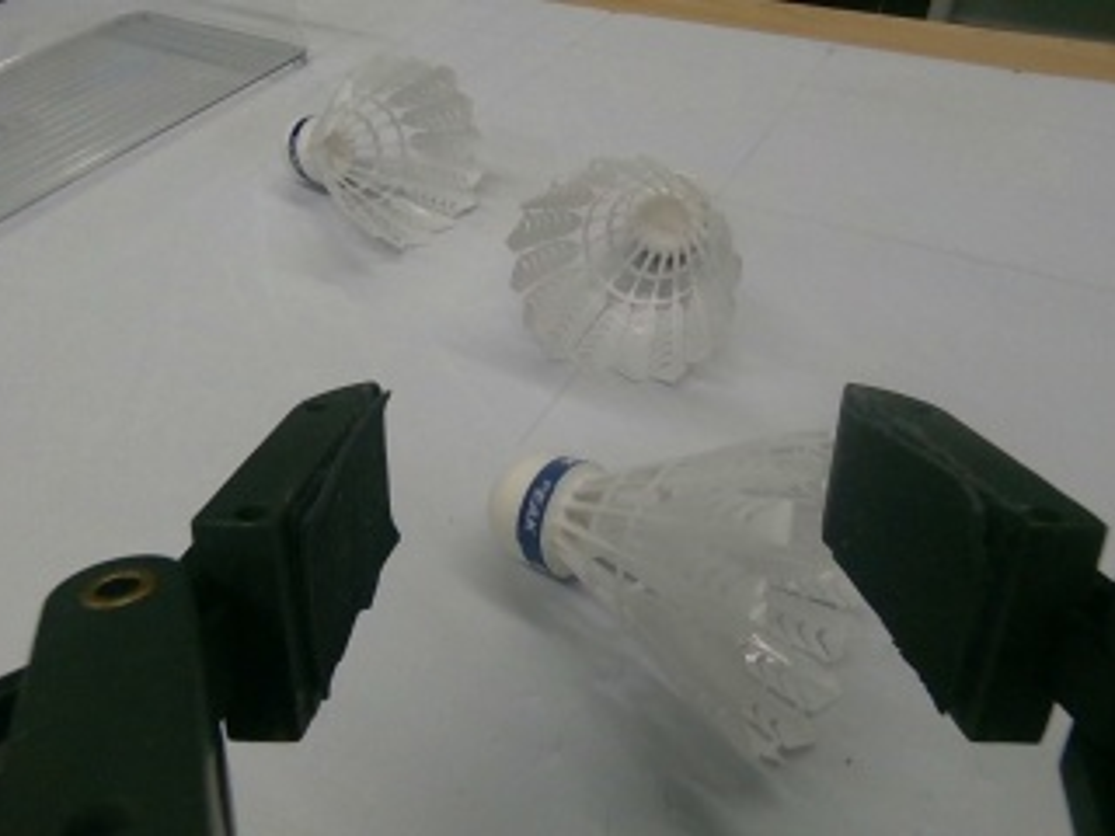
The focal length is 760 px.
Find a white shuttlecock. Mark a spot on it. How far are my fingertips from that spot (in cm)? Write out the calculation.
Where the fingertips would meet: pixel (609, 462), depth ≈ 11.2 cm
White shuttlecock: pixel (618, 238), depth ≈ 23.8 cm
Forward = object depth - fingertip depth = 23.8 - 11.2 = 12.6 cm
Right of the fingertips ≈ 1.3 cm
Down from the fingertips ≈ -6.3 cm
Straight-line distance = √(forward² + right² + down²) = √(12.6² + 1.3² + (-6.3)²) = 14.1 cm
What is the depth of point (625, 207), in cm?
22.6
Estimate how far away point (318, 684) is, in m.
0.07
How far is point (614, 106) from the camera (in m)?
0.34
